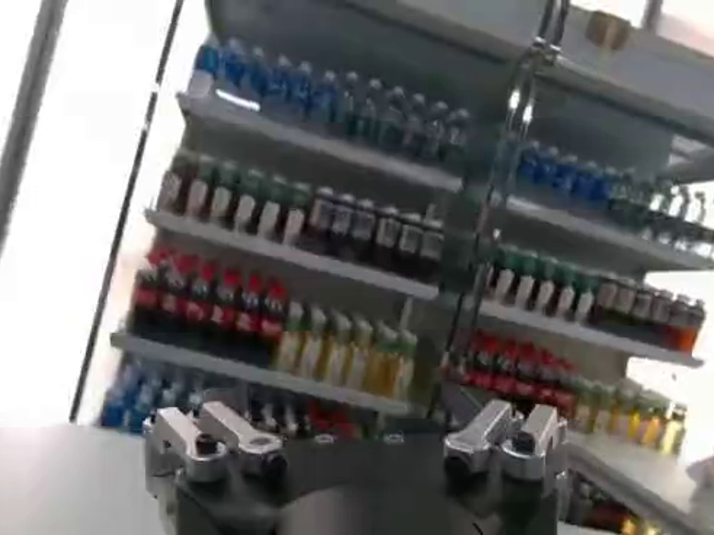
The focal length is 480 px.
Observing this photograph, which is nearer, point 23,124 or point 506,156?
point 506,156

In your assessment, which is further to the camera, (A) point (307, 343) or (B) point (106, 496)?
(A) point (307, 343)

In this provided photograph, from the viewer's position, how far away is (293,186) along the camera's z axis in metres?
1.431

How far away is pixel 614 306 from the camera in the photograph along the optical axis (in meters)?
1.661

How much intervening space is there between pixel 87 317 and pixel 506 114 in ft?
5.544

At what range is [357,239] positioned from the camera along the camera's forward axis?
147.1 centimetres

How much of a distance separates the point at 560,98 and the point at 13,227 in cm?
209.9

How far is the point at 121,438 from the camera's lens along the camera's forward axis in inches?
22.96

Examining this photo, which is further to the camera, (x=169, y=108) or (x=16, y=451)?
(x=169, y=108)

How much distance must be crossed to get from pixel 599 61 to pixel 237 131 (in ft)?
3.814

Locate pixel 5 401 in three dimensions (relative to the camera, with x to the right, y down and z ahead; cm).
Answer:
(-139.4, 53.2, 177.6)

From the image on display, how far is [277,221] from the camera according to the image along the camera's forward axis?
141.7cm

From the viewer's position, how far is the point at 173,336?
4.387ft

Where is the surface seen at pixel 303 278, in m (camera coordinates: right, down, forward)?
(-0.196, 0.039, 1.709)

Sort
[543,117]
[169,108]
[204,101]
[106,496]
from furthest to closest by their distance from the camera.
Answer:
[543,117] → [169,108] → [204,101] → [106,496]

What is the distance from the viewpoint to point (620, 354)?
2.010m

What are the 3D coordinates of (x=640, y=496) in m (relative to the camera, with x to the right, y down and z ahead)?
(0.627, 0.510, 1.102)

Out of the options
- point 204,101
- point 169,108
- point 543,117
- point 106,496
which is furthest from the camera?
point 543,117

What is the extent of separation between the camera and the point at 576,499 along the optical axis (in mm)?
1605

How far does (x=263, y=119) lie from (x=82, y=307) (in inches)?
43.83

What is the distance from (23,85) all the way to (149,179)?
73.0 cm

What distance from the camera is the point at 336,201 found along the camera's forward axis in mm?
1460

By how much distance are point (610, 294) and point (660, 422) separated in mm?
460
